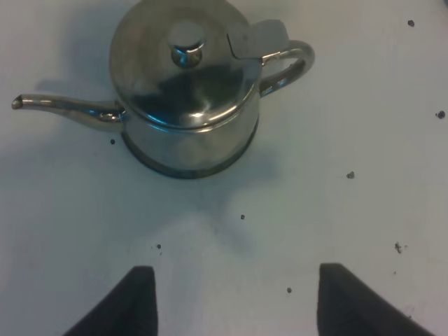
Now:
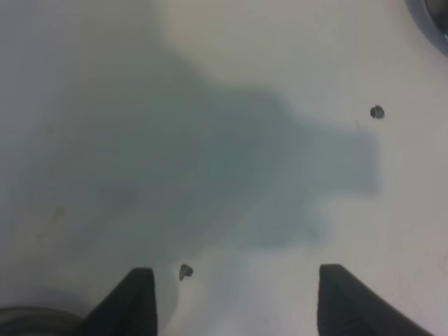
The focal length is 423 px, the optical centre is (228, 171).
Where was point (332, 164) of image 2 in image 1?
[382, 39]
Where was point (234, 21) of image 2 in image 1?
out of view
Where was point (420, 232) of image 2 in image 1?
[420, 89]
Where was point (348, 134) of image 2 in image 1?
[394, 28]
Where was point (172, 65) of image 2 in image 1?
out of view
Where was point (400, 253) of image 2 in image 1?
[407, 97]
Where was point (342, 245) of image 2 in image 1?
[377, 83]
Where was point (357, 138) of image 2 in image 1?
[398, 31]
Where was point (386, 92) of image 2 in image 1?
[418, 14]
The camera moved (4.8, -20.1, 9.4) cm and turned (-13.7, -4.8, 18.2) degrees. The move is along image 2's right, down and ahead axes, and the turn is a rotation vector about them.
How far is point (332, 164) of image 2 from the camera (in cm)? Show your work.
Match in image 1: (382, 39)
Lens distortion: small
Corrected for the turn = (382, 39) rotated by (13.7, 4.8, -18.2) degrees = (371, -146)
Disparity in y = -146 - 164 = -310 px
Pixels from centre = -146 - 171 = -317 px
Depth = (focal length * move down - pixels from centre * move ahead) / disparity = (423 * (-20.1) - (-317) * 9.4) / (-310) = (-8502.3 - (-2979.8)) / (-310) = -5522.5 / (-310) = 17.8 cm
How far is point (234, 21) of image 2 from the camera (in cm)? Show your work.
Match in image 1: out of view, so can't triangulate
Depth by eye ≈ 18.0 cm
